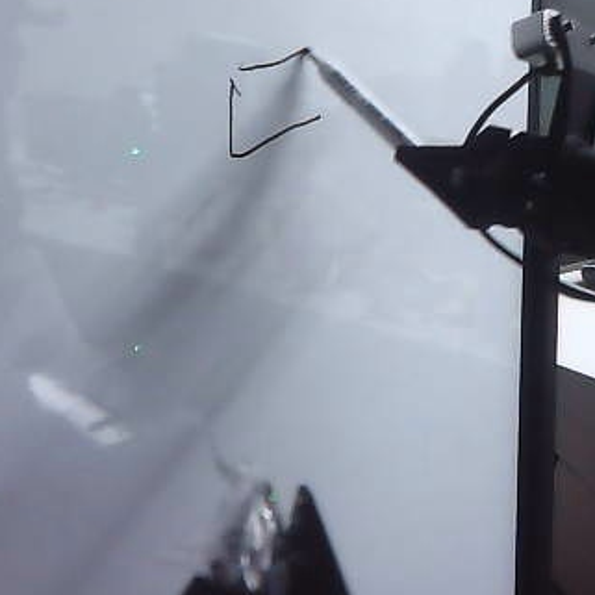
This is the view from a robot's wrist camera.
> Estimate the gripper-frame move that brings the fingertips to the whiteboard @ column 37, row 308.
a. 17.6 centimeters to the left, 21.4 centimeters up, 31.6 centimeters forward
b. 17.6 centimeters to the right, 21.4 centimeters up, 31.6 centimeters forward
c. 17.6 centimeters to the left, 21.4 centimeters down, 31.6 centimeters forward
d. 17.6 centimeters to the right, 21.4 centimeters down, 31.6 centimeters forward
c
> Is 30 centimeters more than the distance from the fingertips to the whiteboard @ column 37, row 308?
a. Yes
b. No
b
